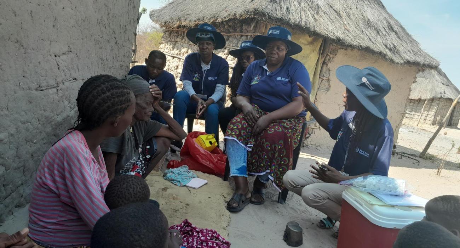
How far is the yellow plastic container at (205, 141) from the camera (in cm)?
362.3
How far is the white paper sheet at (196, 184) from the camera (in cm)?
306.6
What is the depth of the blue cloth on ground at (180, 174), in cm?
313.7
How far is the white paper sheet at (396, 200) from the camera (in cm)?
178.7
